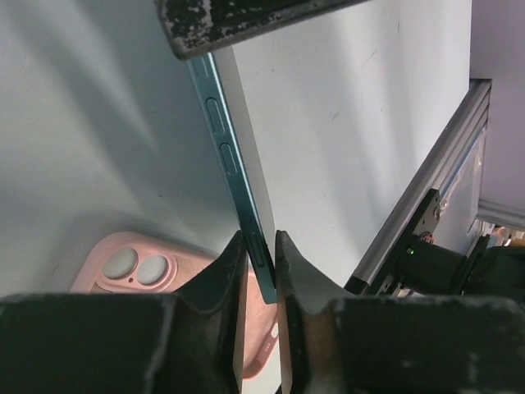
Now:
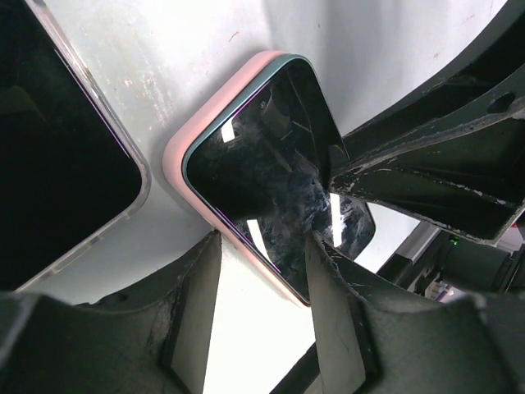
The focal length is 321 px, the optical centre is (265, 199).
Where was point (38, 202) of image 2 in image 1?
out of view
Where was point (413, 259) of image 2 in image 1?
[368, 281]
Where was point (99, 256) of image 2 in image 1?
out of view
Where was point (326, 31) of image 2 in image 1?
[172, 193]
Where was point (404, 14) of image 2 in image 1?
[276, 111]
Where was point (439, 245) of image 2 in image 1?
[394, 259]
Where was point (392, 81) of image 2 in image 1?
[282, 174]
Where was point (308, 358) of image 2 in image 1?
out of view
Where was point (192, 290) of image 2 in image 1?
on the gripper
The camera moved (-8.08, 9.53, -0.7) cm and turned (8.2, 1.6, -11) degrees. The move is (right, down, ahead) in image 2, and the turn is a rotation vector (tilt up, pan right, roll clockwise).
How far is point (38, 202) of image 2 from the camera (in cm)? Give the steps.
In image 1: out of view, so can't triangulate
Depth ≈ 9.3 cm
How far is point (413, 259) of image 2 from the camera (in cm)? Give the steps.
In image 1: (368, 281)
Lens distortion: small
Without the rotation = (368, 281) rotated by (-8.2, -1.6, 11) degrees = (341, 350)
Shift in y = 350 - 259 = 91 px
Pixels from centre = 350 - 199 = 151 px
Depth = (focal length · move down - pixels from centre · move ahead) / shift = (321 · 9.53 - 151 · (-0.7)) / 91 = (3059.13 - (-105.7)) / 91 = 3164.83 / 91 = 34.8 cm
